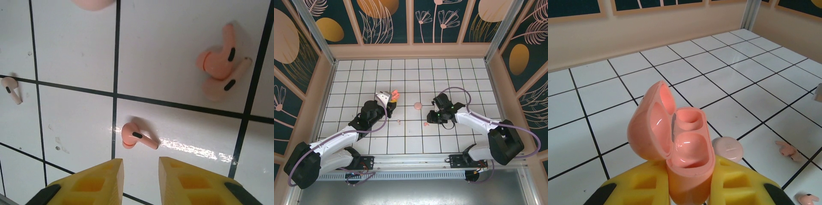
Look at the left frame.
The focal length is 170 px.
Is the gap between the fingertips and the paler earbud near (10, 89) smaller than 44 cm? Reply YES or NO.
YES.

